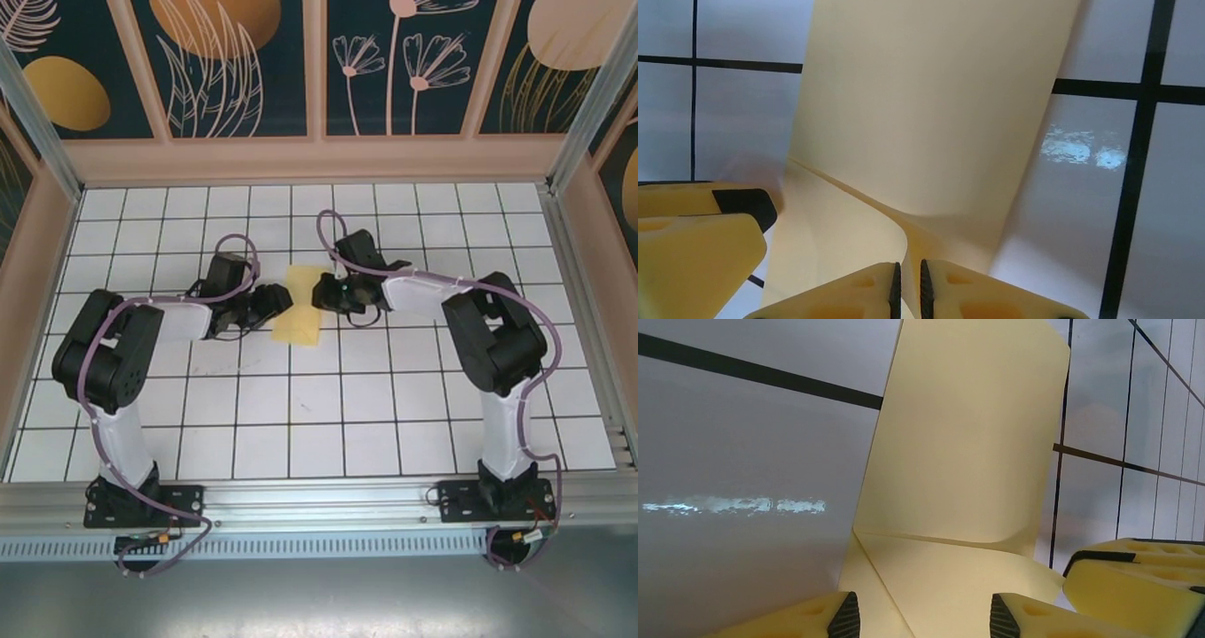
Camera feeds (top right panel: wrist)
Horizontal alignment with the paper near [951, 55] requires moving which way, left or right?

right

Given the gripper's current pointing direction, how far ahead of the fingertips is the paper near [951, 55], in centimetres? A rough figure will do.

4 cm

